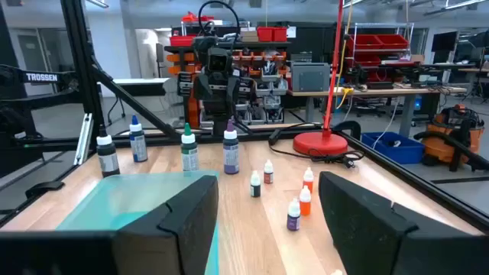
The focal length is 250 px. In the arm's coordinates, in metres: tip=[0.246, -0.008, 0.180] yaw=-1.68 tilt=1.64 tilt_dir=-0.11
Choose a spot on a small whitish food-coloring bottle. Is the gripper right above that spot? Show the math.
Small whitish food-coloring bottle: pixel (255, 188)
Where the gripper would land: below the picture
Error right in the picture ≈ 0.000 m
Error up in the picture ≈ 0.309 m
Picture right, in the arm's axes = (cos(yaw), sin(yaw)) = (cos(-1.68), sin(-1.68)) = (-0.109, -0.994)
Picture up, in the arm's axes = (-sin(yaw), cos(yaw)) = (0.994, -0.109)
Move = error right * picture right + error up * picture up = 0.000 * (-0.109, -0.994) + 0.309 * (0.994, -0.109) = (0.307, -0.034) m
New position = tip + move = (0.246, -0.008) + (0.307, -0.034) = (0.553, -0.042) m
Distance to move = sqrt(0.307^2 + (-0.034)^2) = 0.309 m
Lined up (within 0.02 m)? 0.309 >= 0.02, so no
